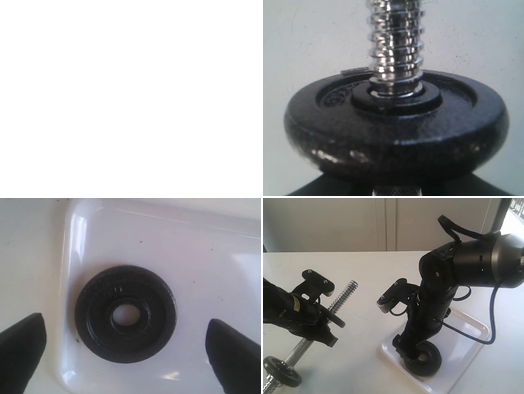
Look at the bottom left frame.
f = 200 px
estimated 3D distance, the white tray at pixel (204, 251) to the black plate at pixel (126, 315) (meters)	0.091
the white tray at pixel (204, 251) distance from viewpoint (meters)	0.182
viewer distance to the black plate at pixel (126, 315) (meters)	0.187
